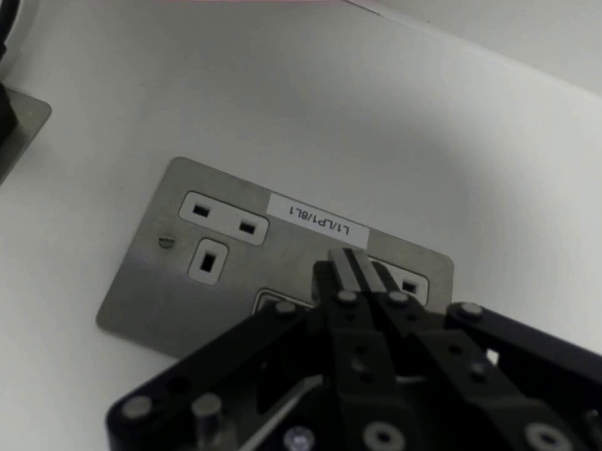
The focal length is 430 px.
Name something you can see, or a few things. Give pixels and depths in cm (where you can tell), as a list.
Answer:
- switches (275, 295)
- wall socket (269, 267): 19.0 cm

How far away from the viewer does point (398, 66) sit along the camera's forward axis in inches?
10.72

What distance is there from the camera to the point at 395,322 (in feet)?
0.383

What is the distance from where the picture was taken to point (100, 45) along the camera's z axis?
0.213m

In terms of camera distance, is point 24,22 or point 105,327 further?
point 24,22

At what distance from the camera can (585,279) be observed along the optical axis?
0.241 meters

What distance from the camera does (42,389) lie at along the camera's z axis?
144 millimetres

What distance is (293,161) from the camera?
8.59 inches

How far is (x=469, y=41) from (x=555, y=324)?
18.7 cm

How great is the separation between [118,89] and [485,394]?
0.201 meters

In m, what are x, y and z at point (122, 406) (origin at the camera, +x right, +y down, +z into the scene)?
(-0.035, 0.036, 0.082)

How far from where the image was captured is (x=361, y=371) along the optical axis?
0.290ft

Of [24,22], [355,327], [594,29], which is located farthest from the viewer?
[594,29]

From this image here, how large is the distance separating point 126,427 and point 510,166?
0.250m

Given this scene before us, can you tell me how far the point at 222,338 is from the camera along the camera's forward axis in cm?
10.5

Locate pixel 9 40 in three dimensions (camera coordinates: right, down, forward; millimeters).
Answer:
(-143, -91, 199)

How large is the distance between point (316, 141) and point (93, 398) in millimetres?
156

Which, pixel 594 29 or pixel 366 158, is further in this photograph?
pixel 594 29
